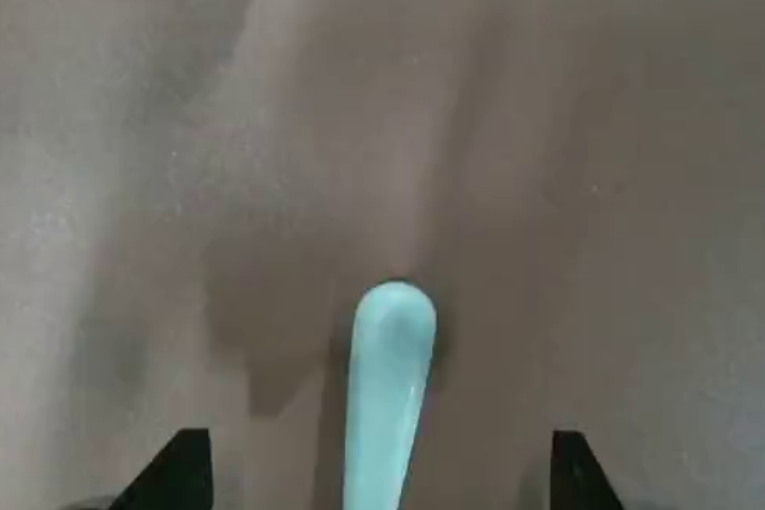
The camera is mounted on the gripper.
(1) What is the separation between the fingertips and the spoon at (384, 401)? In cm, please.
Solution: ~1.3 centimeters
